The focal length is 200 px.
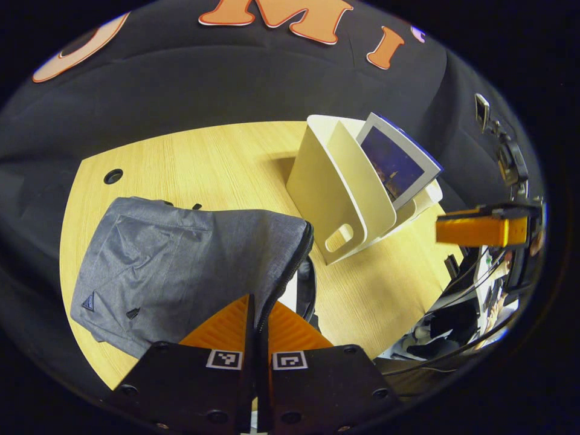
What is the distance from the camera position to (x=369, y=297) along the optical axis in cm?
34.2

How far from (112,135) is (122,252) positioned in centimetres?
40.3

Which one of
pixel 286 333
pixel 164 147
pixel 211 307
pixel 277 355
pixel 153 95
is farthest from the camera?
pixel 164 147

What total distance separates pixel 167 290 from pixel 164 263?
4.9cm

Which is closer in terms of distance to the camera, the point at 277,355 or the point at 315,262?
the point at 277,355

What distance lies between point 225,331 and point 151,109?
21.88 inches

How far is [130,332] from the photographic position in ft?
0.531

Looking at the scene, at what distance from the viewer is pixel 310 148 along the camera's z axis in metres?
0.322

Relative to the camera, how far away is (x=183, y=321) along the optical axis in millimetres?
205

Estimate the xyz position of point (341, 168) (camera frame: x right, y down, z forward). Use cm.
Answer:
(10.8, -11.4, 38.0)

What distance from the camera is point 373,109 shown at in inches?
25.73

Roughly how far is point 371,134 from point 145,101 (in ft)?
1.731

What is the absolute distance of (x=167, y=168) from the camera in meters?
0.376

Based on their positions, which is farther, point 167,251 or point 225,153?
point 225,153

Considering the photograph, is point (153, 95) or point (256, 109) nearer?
point (153, 95)

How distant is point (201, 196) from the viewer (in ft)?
1.188

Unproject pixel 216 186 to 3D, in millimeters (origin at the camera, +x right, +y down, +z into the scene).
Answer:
(-155, -77, 386)

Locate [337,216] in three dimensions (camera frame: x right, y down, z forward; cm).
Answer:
(7.7, -0.2, 30.6)

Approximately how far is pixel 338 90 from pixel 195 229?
654 millimetres

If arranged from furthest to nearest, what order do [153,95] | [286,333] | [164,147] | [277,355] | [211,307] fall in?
[164,147] > [153,95] > [211,307] > [286,333] > [277,355]

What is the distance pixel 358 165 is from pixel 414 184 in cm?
11.5

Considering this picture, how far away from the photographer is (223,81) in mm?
360

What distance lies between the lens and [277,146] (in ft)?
1.679
